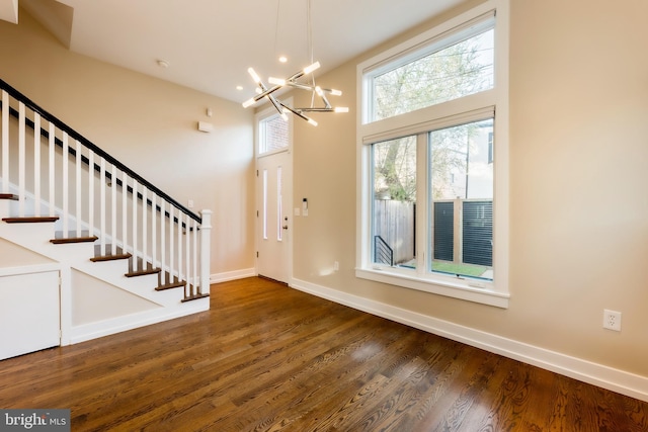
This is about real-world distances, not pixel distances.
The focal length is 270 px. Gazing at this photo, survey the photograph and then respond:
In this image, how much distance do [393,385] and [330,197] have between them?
2.32m

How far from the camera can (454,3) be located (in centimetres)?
246

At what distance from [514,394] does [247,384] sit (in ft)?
5.94

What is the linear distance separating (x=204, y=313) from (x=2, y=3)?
3.22m

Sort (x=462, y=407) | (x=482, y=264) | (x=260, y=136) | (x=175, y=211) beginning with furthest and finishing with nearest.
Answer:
(x=260, y=136) > (x=175, y=211) > (x=482, y=264) > (x=462, y=407)

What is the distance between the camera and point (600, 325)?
6.29ft

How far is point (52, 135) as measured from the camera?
231 centimetres

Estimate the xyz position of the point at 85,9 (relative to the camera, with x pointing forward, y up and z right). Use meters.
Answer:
(2.58, 1.95, -2.25)

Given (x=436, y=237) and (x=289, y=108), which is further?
(x=436, y=237)

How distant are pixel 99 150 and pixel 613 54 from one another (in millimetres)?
4230

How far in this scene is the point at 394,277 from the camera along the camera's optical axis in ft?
9.89

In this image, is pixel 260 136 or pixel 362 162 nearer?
pixel 362 162

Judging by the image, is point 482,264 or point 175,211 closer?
point 482,264

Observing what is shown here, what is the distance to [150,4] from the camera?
250 centimetres

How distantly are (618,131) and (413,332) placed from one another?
224 centimetres

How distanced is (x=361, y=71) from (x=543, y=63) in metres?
1.79

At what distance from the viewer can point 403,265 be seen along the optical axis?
122 inches

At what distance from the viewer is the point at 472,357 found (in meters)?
2.27

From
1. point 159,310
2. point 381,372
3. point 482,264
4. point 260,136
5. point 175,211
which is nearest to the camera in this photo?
point 381,372

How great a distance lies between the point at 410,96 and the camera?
296 cm

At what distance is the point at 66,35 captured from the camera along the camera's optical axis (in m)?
3.02

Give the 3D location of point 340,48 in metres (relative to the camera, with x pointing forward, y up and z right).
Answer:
(3.15, 1.94, 0.19)

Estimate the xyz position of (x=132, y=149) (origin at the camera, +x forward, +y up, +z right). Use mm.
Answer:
(3703, 905, -2598)
